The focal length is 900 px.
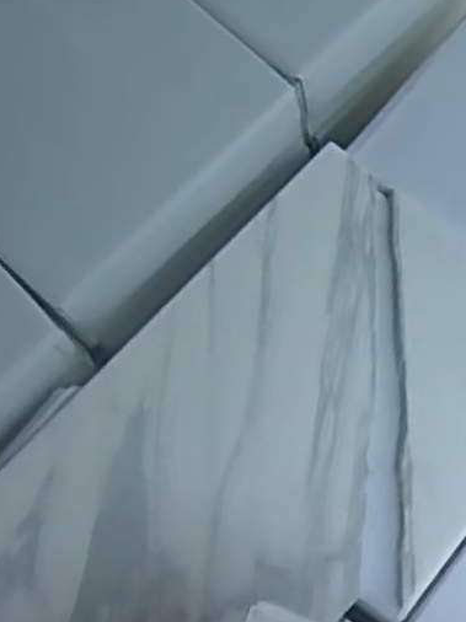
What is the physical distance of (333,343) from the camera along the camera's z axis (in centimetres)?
79.9

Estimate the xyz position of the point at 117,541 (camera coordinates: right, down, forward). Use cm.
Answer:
(-9.7, 19.5, 75.6)

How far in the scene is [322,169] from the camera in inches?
34.22

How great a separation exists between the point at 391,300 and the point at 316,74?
279mm

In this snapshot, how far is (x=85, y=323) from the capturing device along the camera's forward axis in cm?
92.8

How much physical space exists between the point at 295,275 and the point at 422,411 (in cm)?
16.9

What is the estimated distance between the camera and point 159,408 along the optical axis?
798 mm

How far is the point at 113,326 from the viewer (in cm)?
95.4

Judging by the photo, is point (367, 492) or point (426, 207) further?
point (426, 207)

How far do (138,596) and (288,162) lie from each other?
18.68 inches

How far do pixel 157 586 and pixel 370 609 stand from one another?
17.8cm

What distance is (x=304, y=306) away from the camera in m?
0.814

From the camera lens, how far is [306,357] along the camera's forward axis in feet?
2.608

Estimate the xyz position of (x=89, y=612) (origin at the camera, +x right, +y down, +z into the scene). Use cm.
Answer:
(-11.8, 24.7, 73.0)

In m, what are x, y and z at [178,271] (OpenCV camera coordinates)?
(-0.053, -0.038, 0.961)

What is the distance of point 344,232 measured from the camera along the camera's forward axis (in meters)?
0.838

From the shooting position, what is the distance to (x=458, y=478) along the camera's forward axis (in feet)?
2.443

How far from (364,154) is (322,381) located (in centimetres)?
23.0

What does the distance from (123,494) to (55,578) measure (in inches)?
3.47
